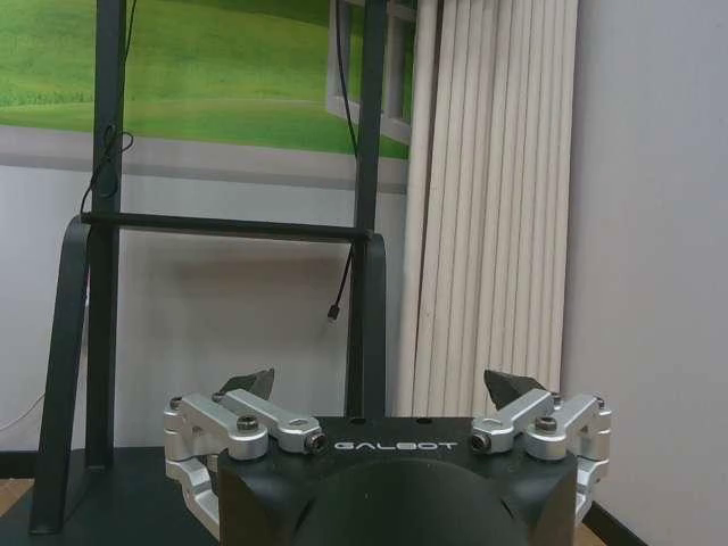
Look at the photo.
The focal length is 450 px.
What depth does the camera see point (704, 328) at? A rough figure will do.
Approximately 27 in.
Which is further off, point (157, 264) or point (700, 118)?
Point (157, 264).
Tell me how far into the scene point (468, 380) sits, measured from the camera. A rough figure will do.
Approximately 38 in.
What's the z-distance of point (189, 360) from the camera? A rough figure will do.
Approximately 40 in.
